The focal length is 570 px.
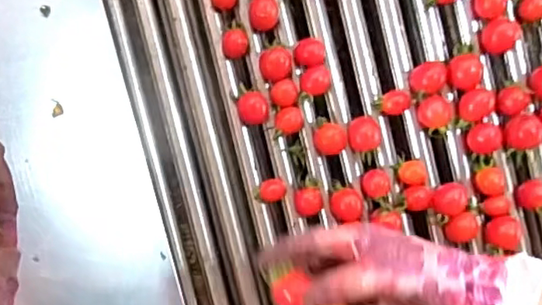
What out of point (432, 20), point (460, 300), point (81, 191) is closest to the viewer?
point (460, 300)

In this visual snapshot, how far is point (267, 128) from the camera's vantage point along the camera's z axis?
1.881ft

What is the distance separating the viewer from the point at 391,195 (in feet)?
1.891

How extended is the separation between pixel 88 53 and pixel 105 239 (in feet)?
0.580

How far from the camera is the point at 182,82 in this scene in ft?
1.872

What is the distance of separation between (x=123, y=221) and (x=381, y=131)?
0.257 metres

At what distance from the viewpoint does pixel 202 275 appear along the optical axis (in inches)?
23.00

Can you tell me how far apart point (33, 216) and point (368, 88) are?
1.099ft

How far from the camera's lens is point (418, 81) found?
55.5cm

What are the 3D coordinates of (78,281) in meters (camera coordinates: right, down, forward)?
(-0.180, 0.120, 0.500)

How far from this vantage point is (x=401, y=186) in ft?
1.882

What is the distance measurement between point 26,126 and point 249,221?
23.8 centimetres

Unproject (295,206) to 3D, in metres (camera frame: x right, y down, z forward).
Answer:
(0.019, 0.054, 0.574)

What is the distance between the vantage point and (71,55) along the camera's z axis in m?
0.513

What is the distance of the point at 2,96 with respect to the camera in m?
0.482

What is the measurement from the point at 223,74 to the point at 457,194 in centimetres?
24.2

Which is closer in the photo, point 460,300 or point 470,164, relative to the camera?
point 460,300

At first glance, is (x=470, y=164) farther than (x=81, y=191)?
Yes

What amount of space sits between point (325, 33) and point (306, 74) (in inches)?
1.86

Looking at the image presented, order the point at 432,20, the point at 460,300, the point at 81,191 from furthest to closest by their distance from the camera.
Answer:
the point at 432,20, the point at 81,191, the point at 460,300

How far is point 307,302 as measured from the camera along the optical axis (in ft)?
1.393

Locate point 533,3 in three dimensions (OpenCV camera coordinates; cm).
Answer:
(21.9, -12.7, 57.0)

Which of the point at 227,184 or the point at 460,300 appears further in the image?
the point at 227,184
